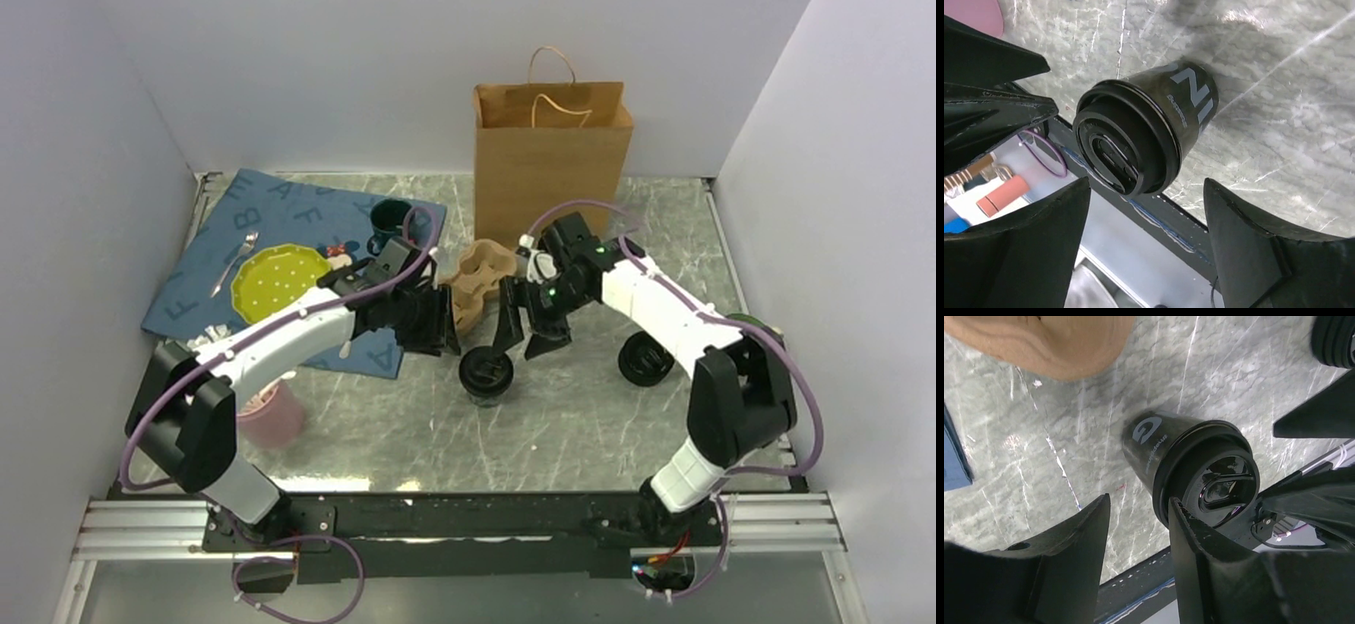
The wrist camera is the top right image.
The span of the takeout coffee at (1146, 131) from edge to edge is 0.08 metres.
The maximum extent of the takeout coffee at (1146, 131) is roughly 0.11 metres.
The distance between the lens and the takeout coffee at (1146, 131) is 0.15 metres.
